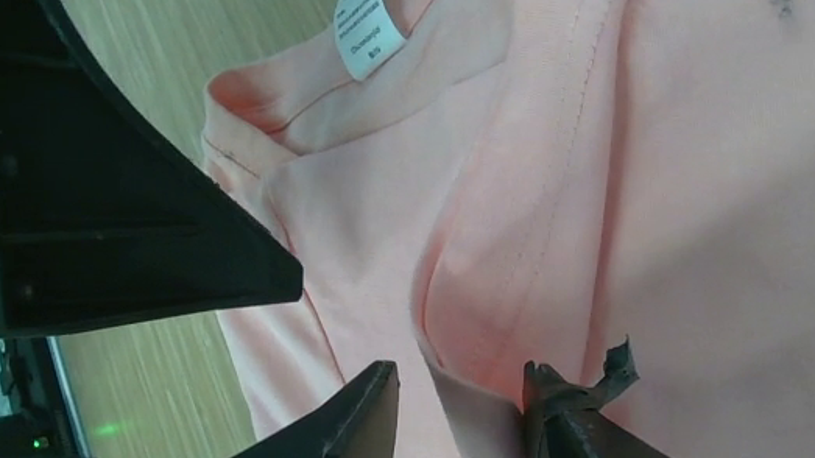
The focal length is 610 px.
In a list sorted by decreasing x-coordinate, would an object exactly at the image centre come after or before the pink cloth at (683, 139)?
after
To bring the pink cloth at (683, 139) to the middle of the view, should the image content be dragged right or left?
left
